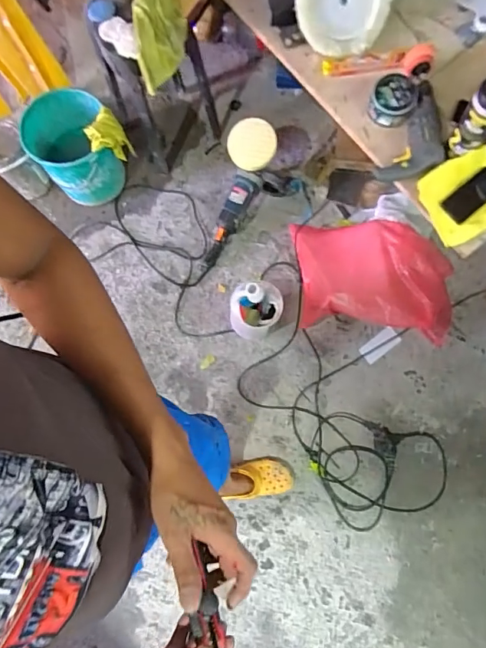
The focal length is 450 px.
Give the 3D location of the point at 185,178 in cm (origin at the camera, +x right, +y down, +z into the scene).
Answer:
(-20.5, -51.9, 175.1)

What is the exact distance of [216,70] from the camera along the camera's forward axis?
1995 millimetres

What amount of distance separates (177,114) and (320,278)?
0.94 m

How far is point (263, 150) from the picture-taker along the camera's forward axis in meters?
1.48

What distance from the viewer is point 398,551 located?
128.7cm

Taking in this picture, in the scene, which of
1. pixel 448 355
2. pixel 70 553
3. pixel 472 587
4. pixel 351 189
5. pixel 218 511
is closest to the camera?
pixel 70 553

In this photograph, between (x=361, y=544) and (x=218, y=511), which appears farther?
(x=361, y=544)

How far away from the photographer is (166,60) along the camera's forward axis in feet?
4.55

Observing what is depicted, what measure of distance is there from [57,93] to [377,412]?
1468 mm

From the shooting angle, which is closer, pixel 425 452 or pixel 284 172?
pixel 425 452

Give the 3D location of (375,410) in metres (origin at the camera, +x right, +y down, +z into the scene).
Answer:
(0.442, 0.293, 1.429)

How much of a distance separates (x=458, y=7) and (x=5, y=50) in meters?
1.44

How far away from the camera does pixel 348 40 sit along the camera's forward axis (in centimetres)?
137.8

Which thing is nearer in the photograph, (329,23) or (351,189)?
(329,23)

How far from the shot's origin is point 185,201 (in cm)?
170.8

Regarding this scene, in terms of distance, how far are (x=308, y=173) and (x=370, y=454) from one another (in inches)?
41.14

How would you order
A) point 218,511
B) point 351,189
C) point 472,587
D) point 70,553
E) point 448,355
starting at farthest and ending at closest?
point 351,189 → point 448,355 → point 472,587 → point 218,511 → point 70,553

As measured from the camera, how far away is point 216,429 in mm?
826

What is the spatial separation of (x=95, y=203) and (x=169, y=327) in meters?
0.53

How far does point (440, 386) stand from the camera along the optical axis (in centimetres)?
143.7

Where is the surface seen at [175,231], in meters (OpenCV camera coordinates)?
(-0.239, -0.317, 1.680)

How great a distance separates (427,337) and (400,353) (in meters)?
0.11

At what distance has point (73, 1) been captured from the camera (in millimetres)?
2101
